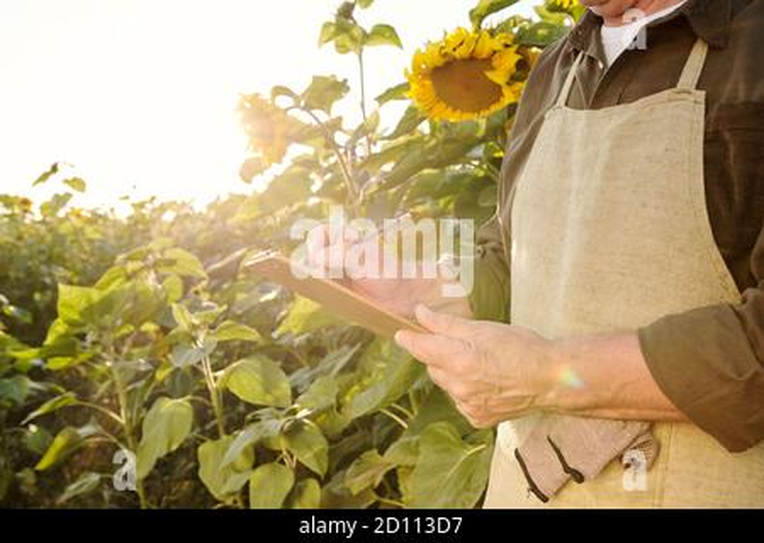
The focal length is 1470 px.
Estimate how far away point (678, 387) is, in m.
1.546
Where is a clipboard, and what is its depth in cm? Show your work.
Location: (330, 294)
Edge pixels: (247, 258), (426, 331)
Apparent size = √((426 − 247)² + (331 − 258)²) = 193 px
Actual size ≈ 22.0 cm
Depth = focal length × actual size / apparent size = 1470 × 22.0 / 193 = 167.6 cm
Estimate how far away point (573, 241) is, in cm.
171.7
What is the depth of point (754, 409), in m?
1.542
